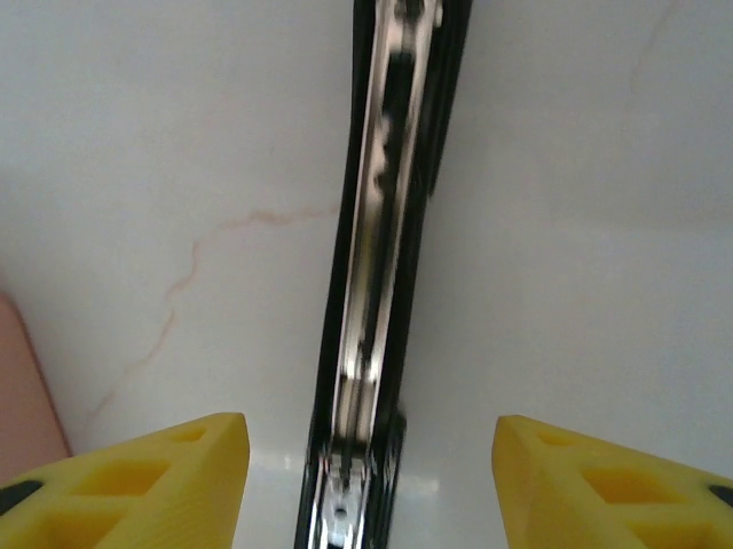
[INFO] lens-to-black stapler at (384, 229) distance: 0.112 metres
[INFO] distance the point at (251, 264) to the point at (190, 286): 0.024 metres
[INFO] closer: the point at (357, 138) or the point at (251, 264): the point at (357, 138)
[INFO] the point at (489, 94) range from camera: 0.127 metres
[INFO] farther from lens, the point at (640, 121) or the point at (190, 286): the point at (190, 286)
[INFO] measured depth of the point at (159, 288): 0.156 metres
